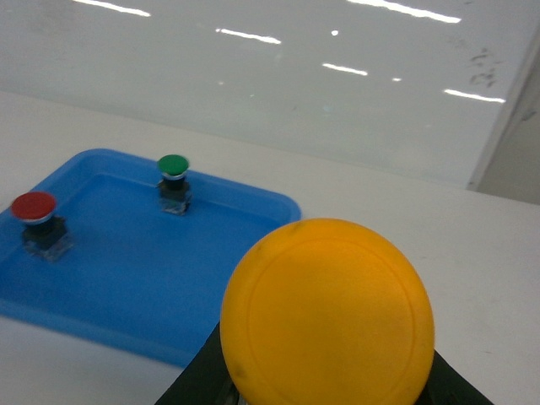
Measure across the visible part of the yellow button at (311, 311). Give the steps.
Actual size ≈ 4.2 cm
Edge pixels: (221, 311), (432, 311)
Apparent size = 432 - 221 = 211 px
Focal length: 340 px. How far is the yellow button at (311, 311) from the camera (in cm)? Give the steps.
Distance = focal length * actual size / apparent size = 340 * 4.2 / 211 = 6.8 cm
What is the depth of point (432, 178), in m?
0.636
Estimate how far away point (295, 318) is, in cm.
6.4
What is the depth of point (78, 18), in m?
0.582
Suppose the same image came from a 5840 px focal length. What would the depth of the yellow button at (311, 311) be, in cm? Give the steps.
Distance = focal length * actual size / apparent size = 5840 * 4.2 / 211 = 116.2 cm
